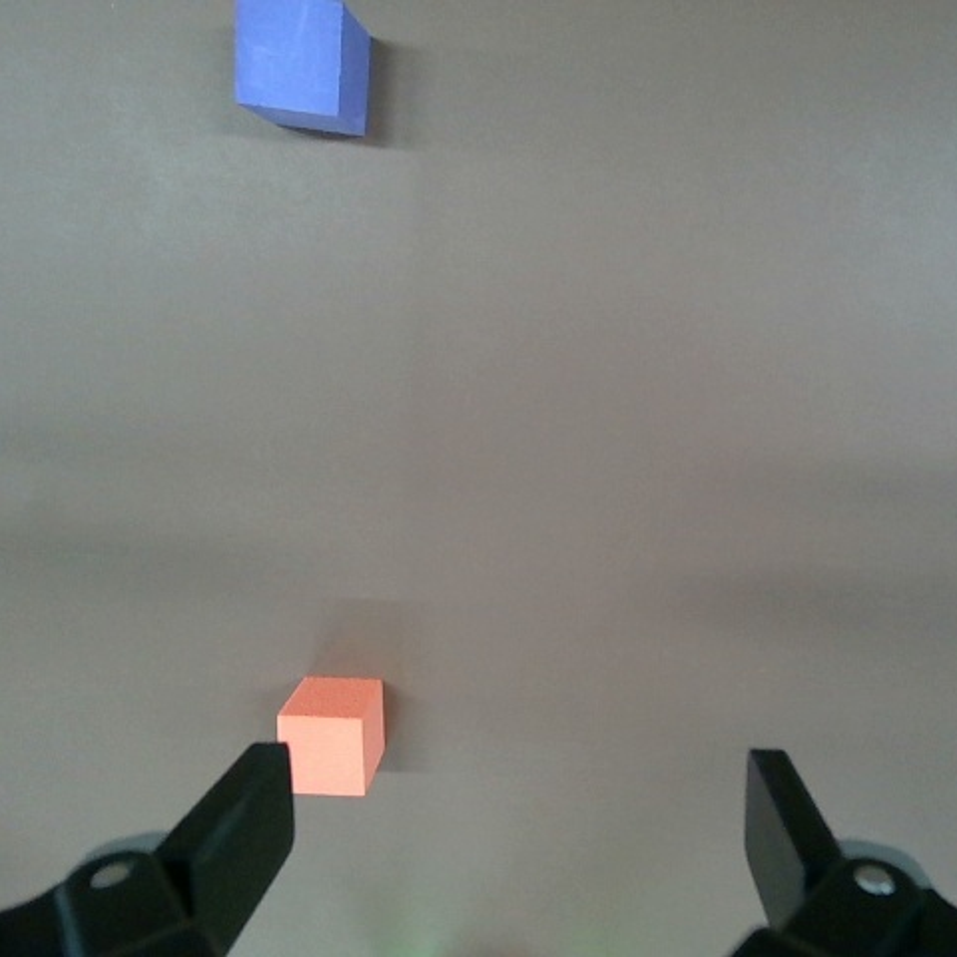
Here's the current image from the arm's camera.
Splitting the photo down the middle, which half would be wrong to throw away if the blue block at (300, 48) is needed, left or right? -> left
Is the blue block at (300, 48) closest to the right or left edge of the photo? -> left
